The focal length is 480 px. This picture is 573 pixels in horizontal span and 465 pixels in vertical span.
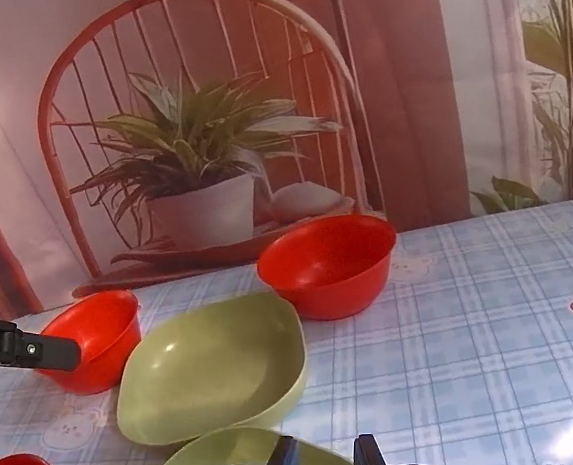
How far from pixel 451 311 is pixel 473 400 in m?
0.100

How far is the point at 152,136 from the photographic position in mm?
608

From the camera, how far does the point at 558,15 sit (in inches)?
19.72

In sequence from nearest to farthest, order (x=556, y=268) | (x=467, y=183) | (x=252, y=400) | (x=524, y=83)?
(x=252, y=400) < (x=556, y=268) < (x=524, y=83) < (x=467, y=183)

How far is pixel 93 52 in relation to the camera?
55.6 cm

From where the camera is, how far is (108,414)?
15.02 inches

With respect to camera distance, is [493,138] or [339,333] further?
[493,138]

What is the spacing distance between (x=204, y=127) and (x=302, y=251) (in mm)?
235

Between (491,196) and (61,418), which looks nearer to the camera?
(61,418)

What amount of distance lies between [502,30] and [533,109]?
113 millimetres

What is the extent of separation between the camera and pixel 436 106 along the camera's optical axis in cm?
58.2

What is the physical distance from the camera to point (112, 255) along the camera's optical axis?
2.304 feet

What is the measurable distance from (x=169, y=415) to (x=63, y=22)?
492 millimetres

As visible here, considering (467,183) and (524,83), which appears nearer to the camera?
(524,83)

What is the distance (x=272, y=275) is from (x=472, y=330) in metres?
0.176

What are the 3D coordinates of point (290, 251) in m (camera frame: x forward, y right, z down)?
(0.461, 0.004, 0.018)

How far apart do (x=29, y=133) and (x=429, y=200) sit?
560 mm

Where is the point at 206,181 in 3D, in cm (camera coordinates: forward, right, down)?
(63.4, -10.4, -6.8)

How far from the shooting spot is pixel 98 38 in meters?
0.547

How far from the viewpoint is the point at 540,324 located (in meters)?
0.333

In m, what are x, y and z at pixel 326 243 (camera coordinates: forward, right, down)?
(0.467, 0.038, 0.010)

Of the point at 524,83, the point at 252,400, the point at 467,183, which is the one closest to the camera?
the point at 252,400

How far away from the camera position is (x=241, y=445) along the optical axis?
10.68 inches
